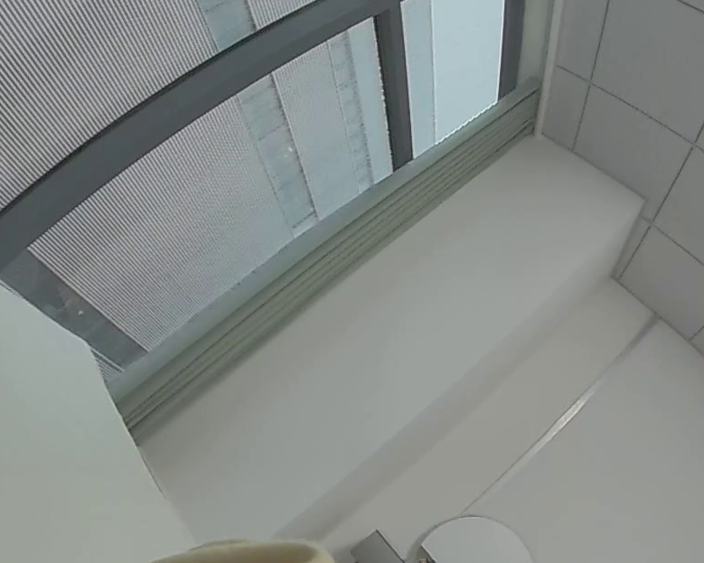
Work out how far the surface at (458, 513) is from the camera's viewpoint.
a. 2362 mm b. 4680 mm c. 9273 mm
a. 2362 mm
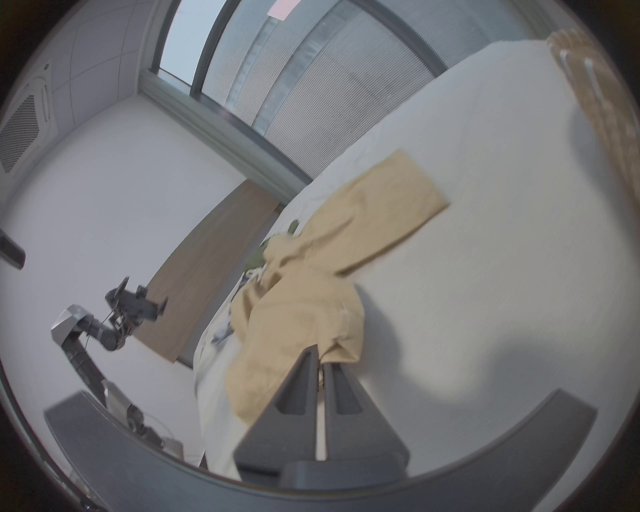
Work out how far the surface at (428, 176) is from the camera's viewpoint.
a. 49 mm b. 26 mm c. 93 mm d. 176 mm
d. 176 mm
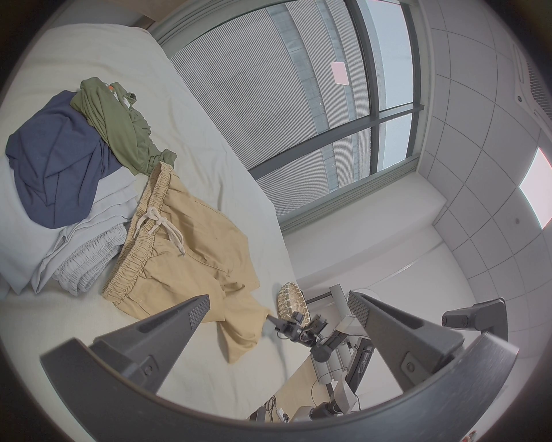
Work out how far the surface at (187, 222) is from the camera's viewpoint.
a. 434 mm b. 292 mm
b. 292 mm
